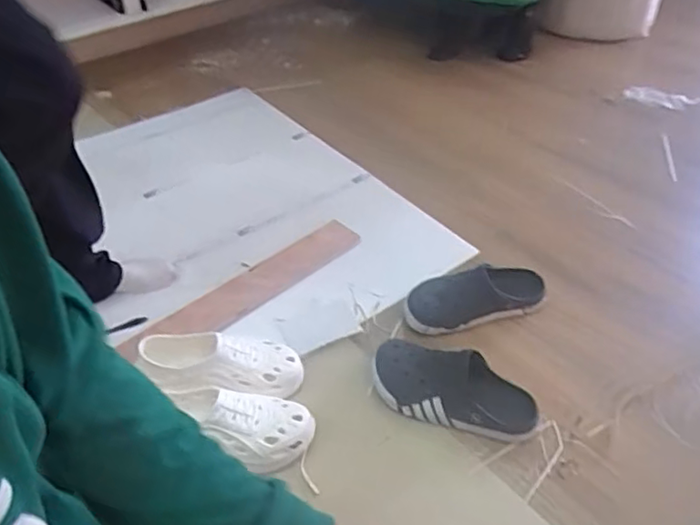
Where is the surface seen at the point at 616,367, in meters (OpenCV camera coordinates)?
(0.462, 0.182, 1.019)

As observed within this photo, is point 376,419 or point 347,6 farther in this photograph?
point 347,6

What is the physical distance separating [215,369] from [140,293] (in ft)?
0.872

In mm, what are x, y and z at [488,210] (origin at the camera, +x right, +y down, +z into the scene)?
(309, -116, 1307)

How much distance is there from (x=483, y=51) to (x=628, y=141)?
0.560 m

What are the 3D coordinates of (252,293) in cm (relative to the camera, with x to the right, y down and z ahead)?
(-18.5, 6.0, 112.2)

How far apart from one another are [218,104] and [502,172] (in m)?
0.800

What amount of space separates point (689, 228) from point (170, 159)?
1221mm

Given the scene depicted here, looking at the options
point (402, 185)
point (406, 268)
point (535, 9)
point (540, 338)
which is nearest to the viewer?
point (540, 338)

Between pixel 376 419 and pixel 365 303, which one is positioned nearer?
pixel 376 419

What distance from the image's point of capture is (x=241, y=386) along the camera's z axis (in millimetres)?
933

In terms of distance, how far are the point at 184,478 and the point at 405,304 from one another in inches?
28.33

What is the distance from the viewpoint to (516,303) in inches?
42.20

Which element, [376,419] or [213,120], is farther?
[213,120]

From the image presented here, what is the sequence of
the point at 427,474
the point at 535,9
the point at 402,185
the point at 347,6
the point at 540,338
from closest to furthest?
the point at 427,474 < the point at 540,338 < the point at 402,185 < the point at 535,9 < the point at 347,6

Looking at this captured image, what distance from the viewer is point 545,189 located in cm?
142.4

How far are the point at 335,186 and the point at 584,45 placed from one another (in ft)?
3.629

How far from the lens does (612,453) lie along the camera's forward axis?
0.905m

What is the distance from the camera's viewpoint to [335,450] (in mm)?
896

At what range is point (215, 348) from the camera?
93.1cm

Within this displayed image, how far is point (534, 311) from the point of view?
1.103 meters

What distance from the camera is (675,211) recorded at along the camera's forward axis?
1.324 meters

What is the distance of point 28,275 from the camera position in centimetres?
27.4
